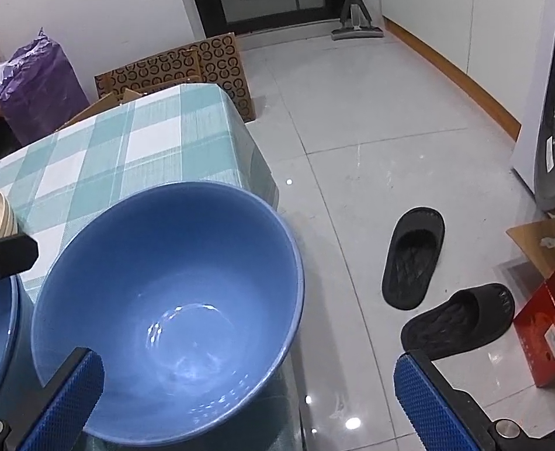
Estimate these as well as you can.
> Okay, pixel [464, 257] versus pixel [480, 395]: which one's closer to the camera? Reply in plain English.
Looks like pixel [480, 395].
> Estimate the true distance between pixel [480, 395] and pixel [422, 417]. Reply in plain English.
About 653 millimetres apart.
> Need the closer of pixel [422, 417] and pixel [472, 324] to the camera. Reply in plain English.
It looks like pixel [422, 417] is nearer.
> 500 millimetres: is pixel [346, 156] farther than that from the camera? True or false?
True.
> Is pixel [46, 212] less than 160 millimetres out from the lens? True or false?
False.
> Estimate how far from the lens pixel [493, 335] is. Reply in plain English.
Roughly 617 millimetres from the viewpoint.
